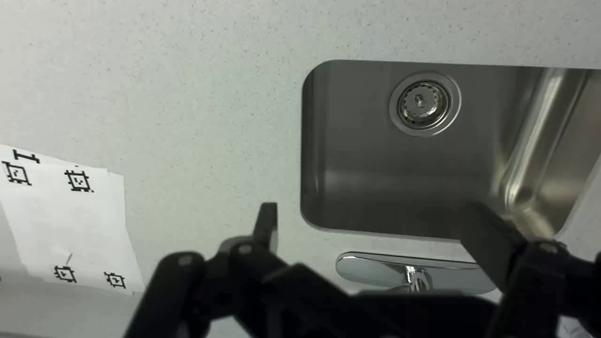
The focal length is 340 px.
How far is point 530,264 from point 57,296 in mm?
826

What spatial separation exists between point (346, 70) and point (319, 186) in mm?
219

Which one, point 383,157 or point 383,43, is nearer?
point 383,43

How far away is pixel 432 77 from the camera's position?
0.559 meters

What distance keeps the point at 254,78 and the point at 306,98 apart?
7.3 cm

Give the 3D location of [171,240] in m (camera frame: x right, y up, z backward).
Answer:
(-0.224, -0.121, -0.591)

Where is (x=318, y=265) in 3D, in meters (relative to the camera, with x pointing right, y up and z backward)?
(0.027, -0.161, -0.582)

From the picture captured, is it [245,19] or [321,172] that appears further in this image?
[321,172]

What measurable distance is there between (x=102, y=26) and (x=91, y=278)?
48.5 cm

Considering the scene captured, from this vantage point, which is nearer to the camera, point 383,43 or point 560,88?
point 383,43

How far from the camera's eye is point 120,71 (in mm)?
447

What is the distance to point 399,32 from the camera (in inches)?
15.23

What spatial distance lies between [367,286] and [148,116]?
0.441 meters

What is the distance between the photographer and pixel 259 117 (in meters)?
0.457

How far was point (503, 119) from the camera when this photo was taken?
1.908 feet

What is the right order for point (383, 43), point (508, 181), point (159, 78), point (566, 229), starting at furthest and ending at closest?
point (508, 181) → point (566, 229) → point (159, 78) → point (383, 43)

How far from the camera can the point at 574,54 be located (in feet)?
1.243

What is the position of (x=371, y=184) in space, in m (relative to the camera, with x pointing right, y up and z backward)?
(0.133, -0.029, -0.661)

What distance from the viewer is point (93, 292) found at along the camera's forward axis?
681 mm

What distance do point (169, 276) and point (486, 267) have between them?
120mm

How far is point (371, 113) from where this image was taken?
0.601 metres

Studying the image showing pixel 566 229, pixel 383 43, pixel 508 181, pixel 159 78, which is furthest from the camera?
pixel 508 181

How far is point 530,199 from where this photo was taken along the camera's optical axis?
1.937 ft
